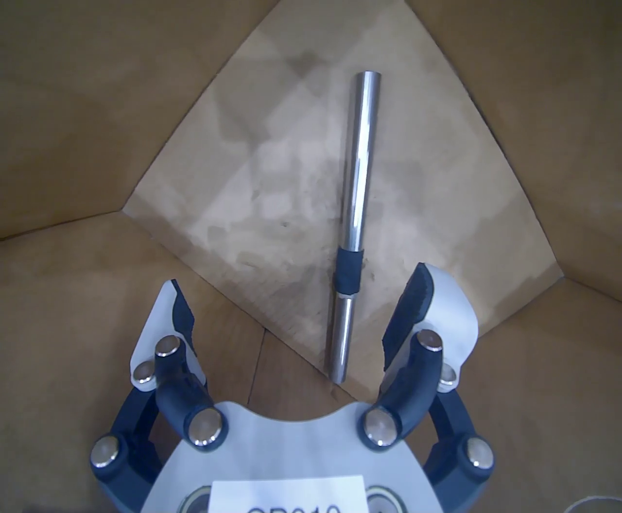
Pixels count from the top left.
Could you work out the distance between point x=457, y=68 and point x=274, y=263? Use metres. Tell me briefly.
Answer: A straight line from point x=457, y=68 to point x=274, y=263 would be 0.178 m long.
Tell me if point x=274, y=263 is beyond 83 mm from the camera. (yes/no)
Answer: yes
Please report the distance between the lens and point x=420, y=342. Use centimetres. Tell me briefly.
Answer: From where the picture was taken, point x=420, y=342 is about 7.4 cm away.
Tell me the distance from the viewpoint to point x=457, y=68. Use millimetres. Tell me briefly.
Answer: Looking through the camera, point x=457, y=68 is about 133 mm away.
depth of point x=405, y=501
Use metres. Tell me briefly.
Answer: The z-distance from the camera to point x=405, y=501 is 0.056 m.
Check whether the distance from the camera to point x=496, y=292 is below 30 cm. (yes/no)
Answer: yes
